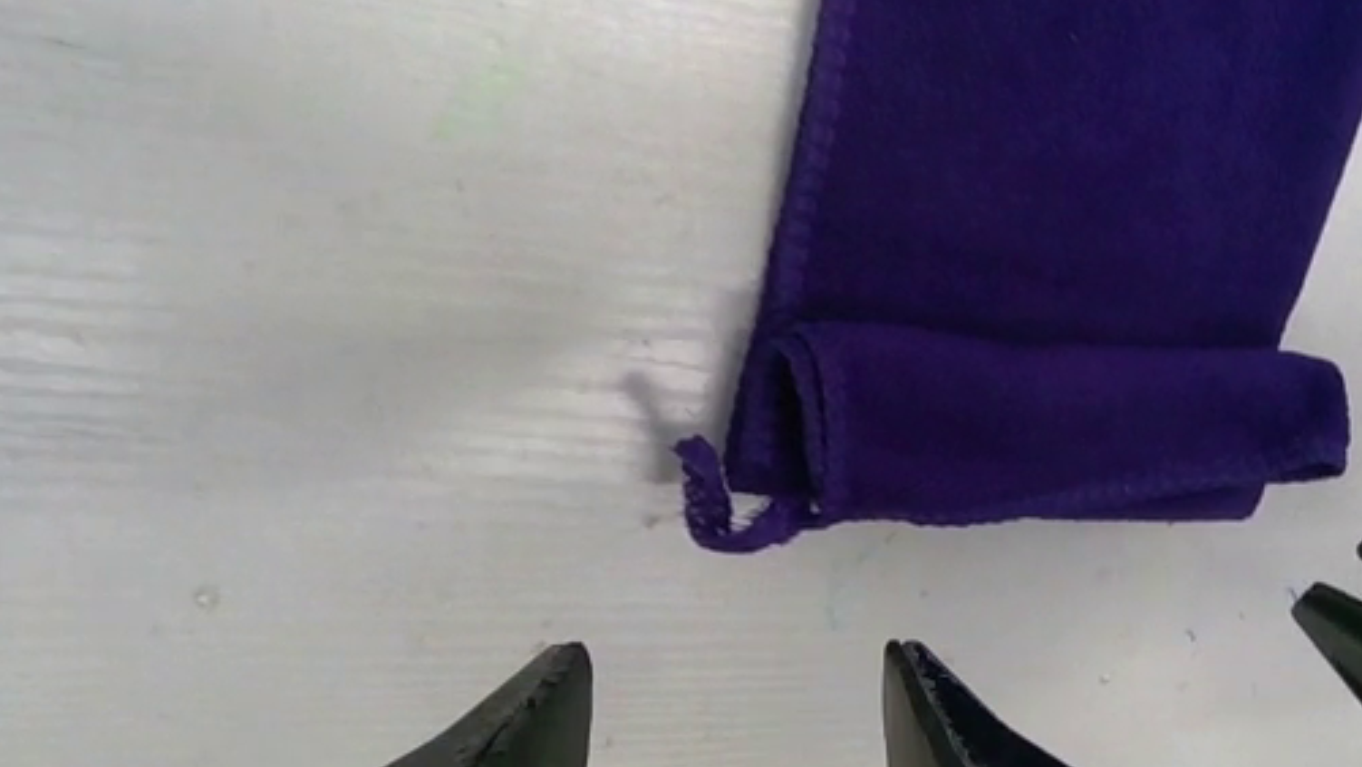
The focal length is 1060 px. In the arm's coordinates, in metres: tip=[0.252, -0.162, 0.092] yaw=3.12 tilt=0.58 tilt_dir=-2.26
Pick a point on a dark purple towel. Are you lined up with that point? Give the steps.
Dark purple towel: pixel (1102, 33)
Spot straight below the gripper: (603, 453)
Error right in the image ≈ 0.110 m
Error up in the image ≈ 0.080 m
Image right, in the arm's axes = (cos(yaw), sin(yaw)) = (cos(3.12), sin(3.12)) = (-1.000, 0.022)
Image up, in the arm's axes = (-sin(yaw), cos(yaw)) = (-0.022, -1.000)
Move = error right × image right + error up × image up = 0.110 × (-1.000, 0.022) + 0.080 × (-0.022, -1.000) = (-0.112, -0.078) m
New position = tip + move = (0.252, -0.162) + (-0.112, -0.078) = (0.140, -0.240) m
Length of the move = √((-0.112)² + (-0.078)²) = 0.136 m
Lined up (within 0.02 m)? 0.136 ≥ 0.02, so no
